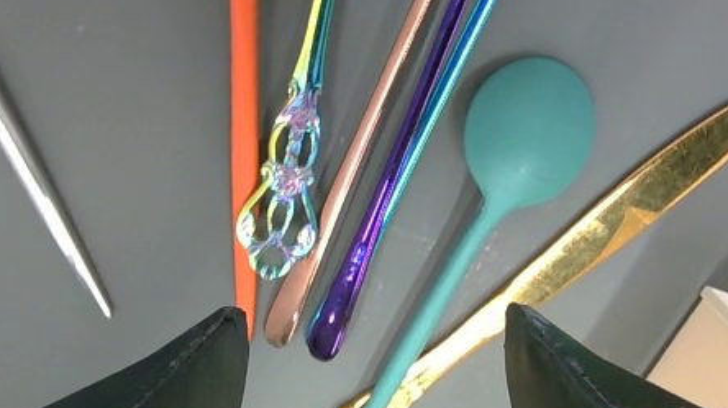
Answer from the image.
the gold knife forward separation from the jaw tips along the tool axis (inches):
2.9
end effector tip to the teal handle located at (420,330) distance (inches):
3.2
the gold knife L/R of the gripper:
right
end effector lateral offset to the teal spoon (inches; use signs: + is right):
+1.8
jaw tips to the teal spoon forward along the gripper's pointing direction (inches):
2.8
